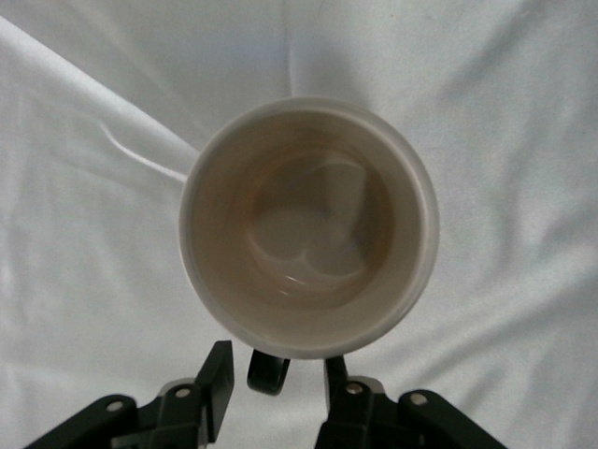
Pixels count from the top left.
what in-plane offset gets the end effector aligned with the mug at pixel (308,224) in the wrist cam view
a: right by 2 centimeters and up by 5 centimeters
b: right by 2 centimeters and down by 5 centimeters
a
Tell me how much farther the gripper must advance to line up with the mug at pixel (308,224).
a: 5 centimeters
b: 9 centimeters
a
